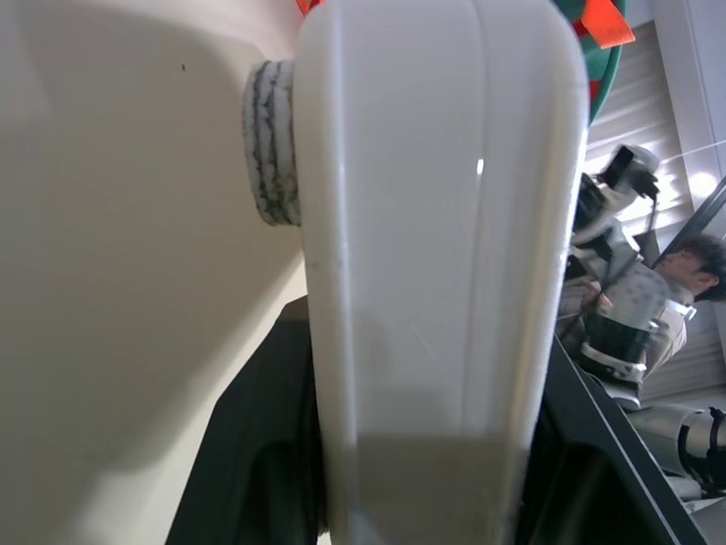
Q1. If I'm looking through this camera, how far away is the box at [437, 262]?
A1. about 5.6 centimeters

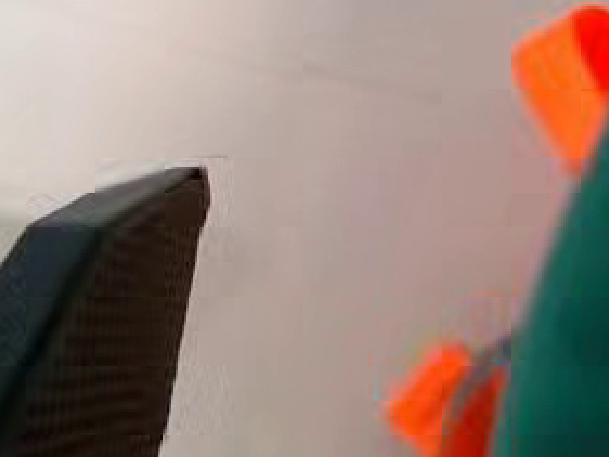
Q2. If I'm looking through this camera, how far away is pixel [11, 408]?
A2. about 6.6 centimeters

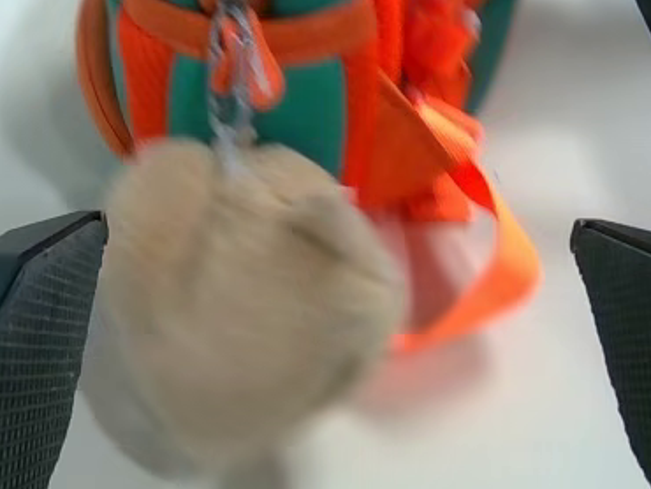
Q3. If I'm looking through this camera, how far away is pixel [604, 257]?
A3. about 10.1 centimeters

